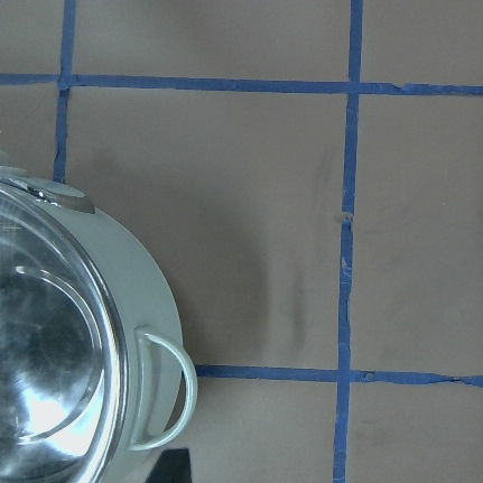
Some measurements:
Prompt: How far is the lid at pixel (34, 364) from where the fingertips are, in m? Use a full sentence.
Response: The distance from the fingertips to the lid at pixel (34, 364) is 0.316 m.

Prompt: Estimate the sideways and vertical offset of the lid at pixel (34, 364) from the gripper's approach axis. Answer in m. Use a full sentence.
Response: The alignment correction needed for the lid at pixel (34, 364) in gripper coordinates is 0.217 m left and 0.040 m down.

